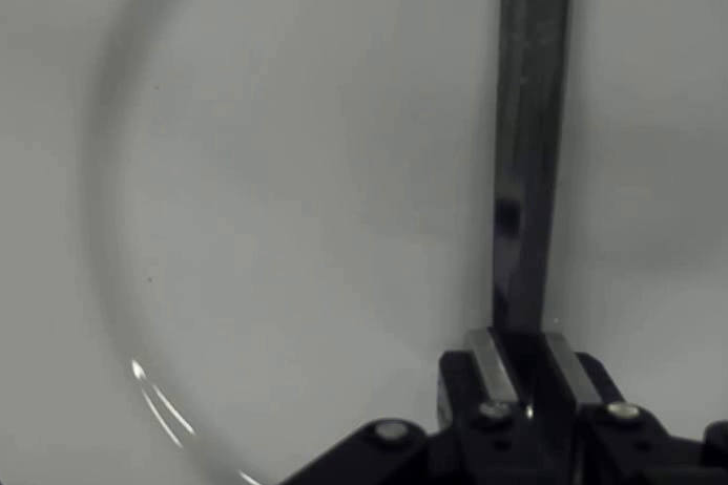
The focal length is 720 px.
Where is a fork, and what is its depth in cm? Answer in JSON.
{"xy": [526, 125], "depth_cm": 15.8}
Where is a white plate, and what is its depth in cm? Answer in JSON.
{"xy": [345, 177], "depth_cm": 17.5}
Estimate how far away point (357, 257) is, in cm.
17.8
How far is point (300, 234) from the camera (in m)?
0.18
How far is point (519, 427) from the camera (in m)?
0.12
